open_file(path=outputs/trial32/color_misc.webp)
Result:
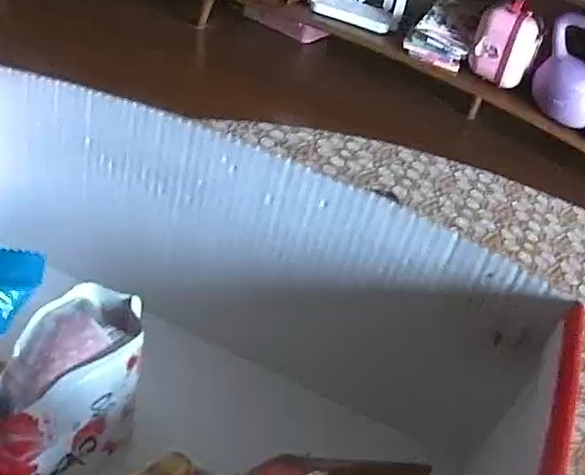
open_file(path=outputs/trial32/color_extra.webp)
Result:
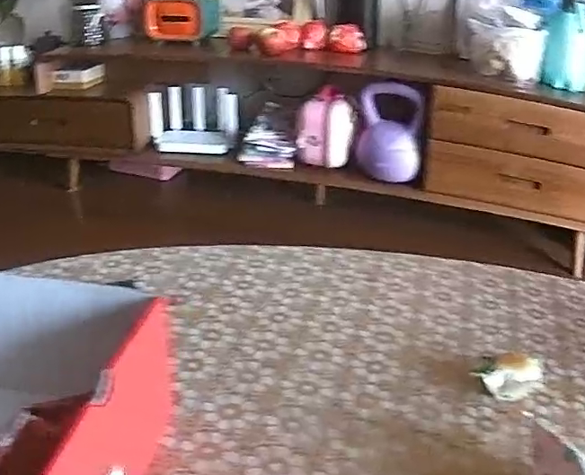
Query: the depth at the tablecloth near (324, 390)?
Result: The picture puts the tablecloth near (324, 390) at a depth of 0.53 m.
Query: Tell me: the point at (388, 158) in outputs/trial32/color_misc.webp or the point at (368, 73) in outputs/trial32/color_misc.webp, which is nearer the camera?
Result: The nearer to the camera, of the point at (388, 158) in outputs/trial32/color_misc.webp and the point at (368, 73) in outputs/trial32/color_misc.webp, is the point at (388, 158) in outputs/trial32/color_misc.webp.
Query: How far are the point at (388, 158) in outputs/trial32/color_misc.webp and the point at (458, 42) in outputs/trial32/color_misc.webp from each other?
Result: From the point at (388, 158) in outputs/trial32/color_misc.webp to the point at (458, 42) in outputs/trial32/color_misc.webp it is 1.22 m.
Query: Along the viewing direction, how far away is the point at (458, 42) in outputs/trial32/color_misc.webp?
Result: The depth of the point at (458, 42) in outputs/trial32/color_misc.webp is 1.59 m.
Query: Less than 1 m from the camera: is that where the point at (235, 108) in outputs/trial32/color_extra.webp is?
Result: no
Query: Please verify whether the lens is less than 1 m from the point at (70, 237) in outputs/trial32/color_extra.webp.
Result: no
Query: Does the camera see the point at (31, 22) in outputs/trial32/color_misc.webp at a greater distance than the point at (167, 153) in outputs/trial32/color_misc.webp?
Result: yes
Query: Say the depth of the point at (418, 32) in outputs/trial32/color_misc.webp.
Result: In camera coordinates, the point at (418, 32) in outputs/trial32/color_misc.webp has a depth of 1.61 m.
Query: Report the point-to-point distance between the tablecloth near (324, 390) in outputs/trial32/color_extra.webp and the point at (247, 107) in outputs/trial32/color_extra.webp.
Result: The tablecloth near (324, 390) in outputs/trial32/color_extra.webp and the point at (247, 107) in outputs/trial32/color_extra.webp sit about 1.62 m from each other.
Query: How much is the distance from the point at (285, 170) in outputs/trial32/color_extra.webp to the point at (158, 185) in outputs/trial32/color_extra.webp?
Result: The direct distance between the point at (285, 170) in outputs/trial32/color_extra.webp and the point at (158, 185) in outputs/trial32/color_extra.webp works out to 0.50 m.
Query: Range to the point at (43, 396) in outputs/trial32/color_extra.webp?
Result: The scene depth at the point at (43, 396) in outputs/trial32/color_extra.webp is 0.49 m.
